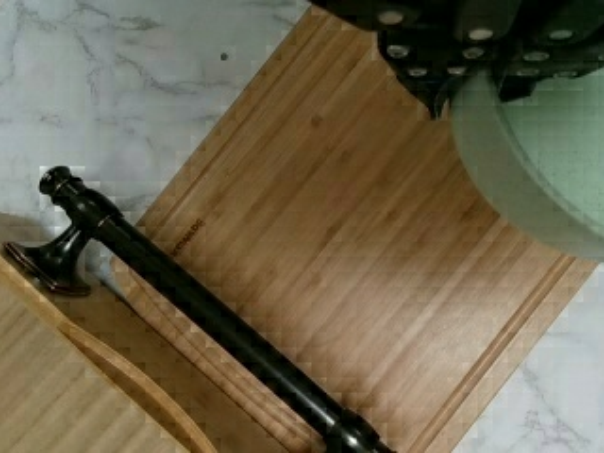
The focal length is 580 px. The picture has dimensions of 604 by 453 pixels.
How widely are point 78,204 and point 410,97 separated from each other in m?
0.257

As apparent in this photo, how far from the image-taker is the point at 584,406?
1.405 ft

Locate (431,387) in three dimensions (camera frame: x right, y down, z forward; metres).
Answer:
(0.097, 0.121, 0.433)

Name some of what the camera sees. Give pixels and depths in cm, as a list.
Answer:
- wooden cutting board [340,234]: 45.5 cm

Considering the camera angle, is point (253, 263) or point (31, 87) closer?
point (253, 263)

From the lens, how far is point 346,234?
0.454 m

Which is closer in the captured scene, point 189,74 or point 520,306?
point 520,306

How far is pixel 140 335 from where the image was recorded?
1.405 feet

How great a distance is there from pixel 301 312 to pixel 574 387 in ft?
0.707

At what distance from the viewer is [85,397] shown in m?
0.453

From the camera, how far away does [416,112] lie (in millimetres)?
455

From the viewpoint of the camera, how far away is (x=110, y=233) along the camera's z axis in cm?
40.1

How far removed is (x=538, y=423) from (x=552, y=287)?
0.338 ft

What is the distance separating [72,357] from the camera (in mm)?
457

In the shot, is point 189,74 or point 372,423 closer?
point 372,423

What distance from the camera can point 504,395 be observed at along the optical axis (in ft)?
1.430

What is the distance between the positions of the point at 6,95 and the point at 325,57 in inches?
11.12

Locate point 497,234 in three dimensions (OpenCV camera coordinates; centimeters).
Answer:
(14.9, 0.7, 43.6)
